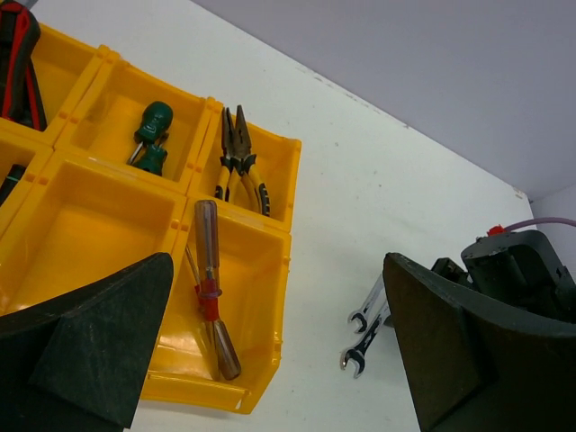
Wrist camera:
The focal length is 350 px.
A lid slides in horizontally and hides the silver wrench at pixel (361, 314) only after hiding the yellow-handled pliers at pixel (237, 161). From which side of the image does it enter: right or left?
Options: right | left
left
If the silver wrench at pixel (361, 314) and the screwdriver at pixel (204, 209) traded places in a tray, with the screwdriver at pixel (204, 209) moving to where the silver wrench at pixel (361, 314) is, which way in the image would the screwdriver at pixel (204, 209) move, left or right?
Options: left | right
right
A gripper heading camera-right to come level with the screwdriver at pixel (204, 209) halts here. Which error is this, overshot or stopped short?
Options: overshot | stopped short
overshot
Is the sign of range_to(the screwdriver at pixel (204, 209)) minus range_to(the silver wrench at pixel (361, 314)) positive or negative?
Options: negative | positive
negative
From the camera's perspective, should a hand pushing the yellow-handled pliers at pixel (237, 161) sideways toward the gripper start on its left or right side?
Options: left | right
left
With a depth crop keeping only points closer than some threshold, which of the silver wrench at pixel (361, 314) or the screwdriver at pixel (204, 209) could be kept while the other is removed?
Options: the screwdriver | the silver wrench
the screwdriver
